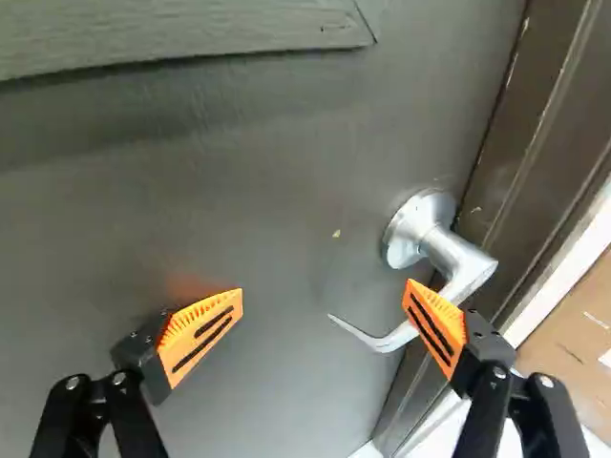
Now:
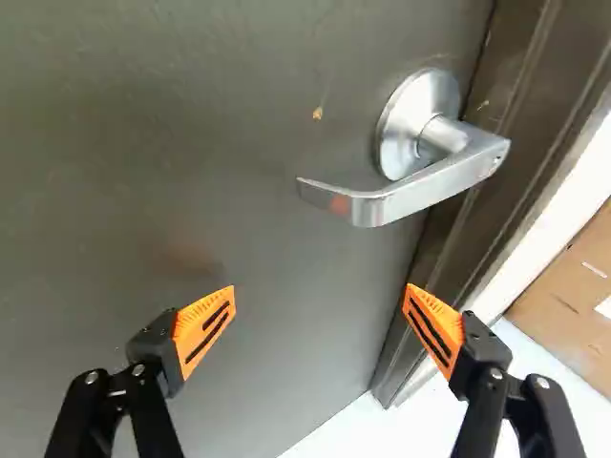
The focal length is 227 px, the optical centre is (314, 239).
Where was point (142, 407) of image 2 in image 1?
on the gripper
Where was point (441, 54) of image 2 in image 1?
[441, 176]
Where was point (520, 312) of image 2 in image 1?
[526, 359]
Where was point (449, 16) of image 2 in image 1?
[446, 151]
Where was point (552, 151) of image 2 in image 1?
[539, 255]
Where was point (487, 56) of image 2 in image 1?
[479, 172]
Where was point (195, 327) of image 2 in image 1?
moved
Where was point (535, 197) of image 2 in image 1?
[526, 289]
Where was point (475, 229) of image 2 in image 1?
[474, 305]
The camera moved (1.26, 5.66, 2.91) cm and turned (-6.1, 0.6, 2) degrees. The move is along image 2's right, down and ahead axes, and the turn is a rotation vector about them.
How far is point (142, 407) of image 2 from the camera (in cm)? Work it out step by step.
In image 1: it moves with the camera, so can't triangulate
Depth ≈ 8.8 cm
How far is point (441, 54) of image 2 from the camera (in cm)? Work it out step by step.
In image 1: (441, 176)
Lens distortion: small
Without the rotation = (441, 176) rotated by (6.1, -0.6, -2) degrees = (440, 145)
Parallax in y = 145 - 54 = 91 px
Pixels from centre = 145 - 239 = -94 px
Depth = (focal length · move down - pixels from centre · move ahead) / parallax = (227 · 5.66 - (-94) · 2.91) / 91 = (1284.82 - (-273.54)) / 91 = 1558.36 / 91 = 17.1 cm
